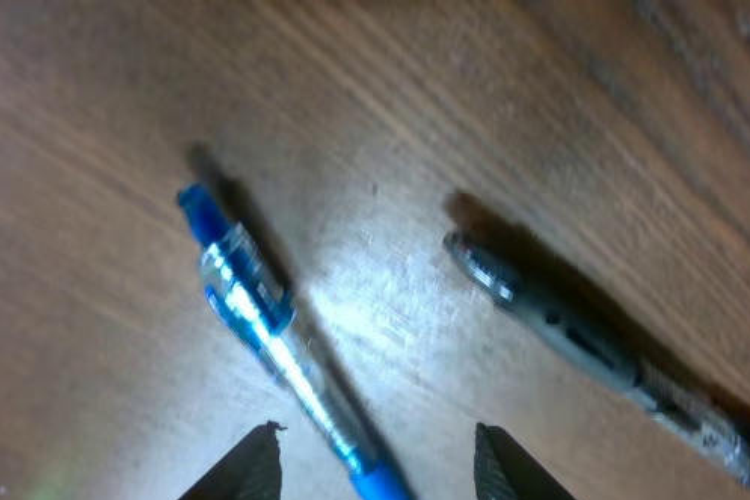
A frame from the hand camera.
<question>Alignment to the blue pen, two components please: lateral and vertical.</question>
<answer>Left: 2.6 cm / up: 2.5 cm</answer>
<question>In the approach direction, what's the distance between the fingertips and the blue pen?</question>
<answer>1.5 cm</answer>
